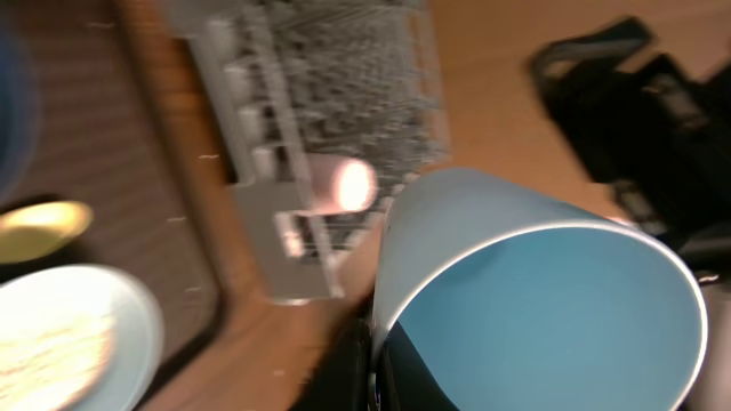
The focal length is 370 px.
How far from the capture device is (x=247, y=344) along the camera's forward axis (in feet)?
1.390

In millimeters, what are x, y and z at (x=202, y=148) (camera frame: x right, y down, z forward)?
(-169, -58, 378)

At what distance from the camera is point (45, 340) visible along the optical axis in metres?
0.250

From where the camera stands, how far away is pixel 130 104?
12.29 inches

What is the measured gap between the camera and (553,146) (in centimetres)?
82.6

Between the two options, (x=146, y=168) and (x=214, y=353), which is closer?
(x=146, y=168)

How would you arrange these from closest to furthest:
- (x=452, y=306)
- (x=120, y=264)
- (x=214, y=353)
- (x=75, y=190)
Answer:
1. (x=452, y=306)
2. (x=75, y=190)
3. (x=120, y=264)
4. (x=214, y=353)

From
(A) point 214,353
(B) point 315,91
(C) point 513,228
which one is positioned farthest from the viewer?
(B) point 315,91

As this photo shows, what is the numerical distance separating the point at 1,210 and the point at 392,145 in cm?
55.2

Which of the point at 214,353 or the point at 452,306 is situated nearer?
the point at 452,306

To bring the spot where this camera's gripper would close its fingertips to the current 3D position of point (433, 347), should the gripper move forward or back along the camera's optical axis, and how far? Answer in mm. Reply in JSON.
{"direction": "forward", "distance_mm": 37}

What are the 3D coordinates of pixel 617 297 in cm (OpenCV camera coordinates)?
(7.3, 2.7, 10.7)

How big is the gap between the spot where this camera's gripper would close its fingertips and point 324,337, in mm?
496

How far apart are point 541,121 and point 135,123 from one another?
0.776 meters

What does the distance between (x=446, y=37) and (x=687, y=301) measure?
0.841m

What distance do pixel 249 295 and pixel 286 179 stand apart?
15.1 centimetres

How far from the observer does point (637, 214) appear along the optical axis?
0.701ft

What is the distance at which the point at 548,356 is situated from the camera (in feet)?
0.400

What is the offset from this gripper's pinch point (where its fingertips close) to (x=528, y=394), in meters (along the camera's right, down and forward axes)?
(0.051, 0.026, 0.021)

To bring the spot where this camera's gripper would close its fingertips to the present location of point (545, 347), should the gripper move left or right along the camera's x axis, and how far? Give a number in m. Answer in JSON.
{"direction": "right", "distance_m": 0.061}

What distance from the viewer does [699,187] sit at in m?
0.191

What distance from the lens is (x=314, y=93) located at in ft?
1.713

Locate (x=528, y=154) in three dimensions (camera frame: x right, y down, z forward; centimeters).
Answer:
(37.0, -11.9, 85.6)

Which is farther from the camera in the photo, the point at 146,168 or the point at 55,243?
the point at 146,168

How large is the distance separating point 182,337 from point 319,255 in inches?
5.97

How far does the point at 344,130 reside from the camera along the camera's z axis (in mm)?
585

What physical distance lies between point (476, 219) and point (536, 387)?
6.8cm
